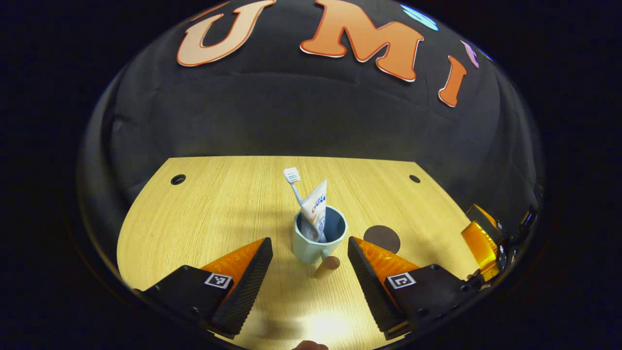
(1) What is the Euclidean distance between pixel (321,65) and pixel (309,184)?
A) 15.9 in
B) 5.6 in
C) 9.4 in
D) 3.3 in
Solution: A) 15.9 in
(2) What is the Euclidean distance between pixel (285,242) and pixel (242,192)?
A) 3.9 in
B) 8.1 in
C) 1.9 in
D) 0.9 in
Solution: B) 8.1 in
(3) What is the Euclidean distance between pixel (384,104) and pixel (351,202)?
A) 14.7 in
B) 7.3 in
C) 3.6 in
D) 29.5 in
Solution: A) 14.7 in
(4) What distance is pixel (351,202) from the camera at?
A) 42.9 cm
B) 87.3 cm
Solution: A) 42.9 cm
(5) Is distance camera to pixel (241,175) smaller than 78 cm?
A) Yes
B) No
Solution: A) Yes
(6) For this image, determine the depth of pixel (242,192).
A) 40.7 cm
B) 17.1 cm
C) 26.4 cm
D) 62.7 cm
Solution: A) 40.7 cm
